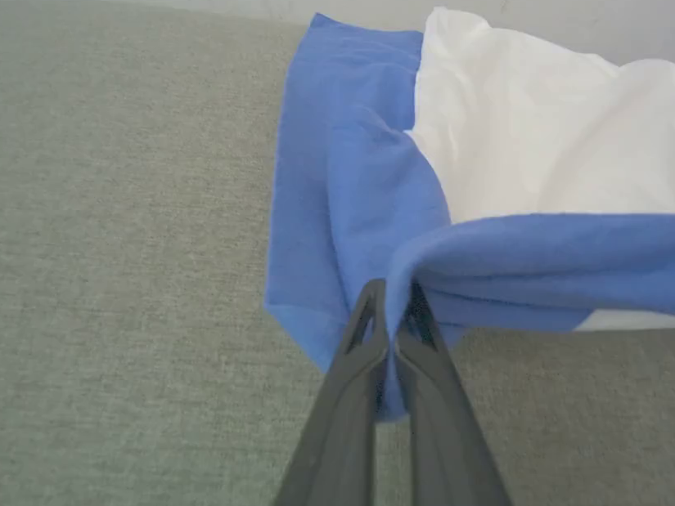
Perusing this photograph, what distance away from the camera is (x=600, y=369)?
5.83 inches

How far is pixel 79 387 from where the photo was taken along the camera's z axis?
14.9cm

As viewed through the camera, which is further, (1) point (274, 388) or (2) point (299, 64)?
(2) point (299, 64)

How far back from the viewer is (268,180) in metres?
0.202

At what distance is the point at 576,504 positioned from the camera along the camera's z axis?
0.415ft

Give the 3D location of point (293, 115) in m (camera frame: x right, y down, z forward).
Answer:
(-0.023, -0.073, 0.219)

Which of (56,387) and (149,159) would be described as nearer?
(56,387)

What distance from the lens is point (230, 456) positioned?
137mm

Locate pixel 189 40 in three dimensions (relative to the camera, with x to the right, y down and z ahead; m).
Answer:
(-0.104, -0.150, 0.296)

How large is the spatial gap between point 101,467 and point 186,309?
0.177 feet

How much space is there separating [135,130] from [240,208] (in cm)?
8.2

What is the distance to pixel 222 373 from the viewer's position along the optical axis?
150mm

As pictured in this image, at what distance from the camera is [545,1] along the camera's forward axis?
400 mm

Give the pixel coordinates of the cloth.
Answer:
(581, 153)

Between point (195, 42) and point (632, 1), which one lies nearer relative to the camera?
point (195, 42)

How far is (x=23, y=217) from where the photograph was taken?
18.9 cm

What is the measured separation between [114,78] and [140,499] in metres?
0.229

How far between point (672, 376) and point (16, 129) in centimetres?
32.7
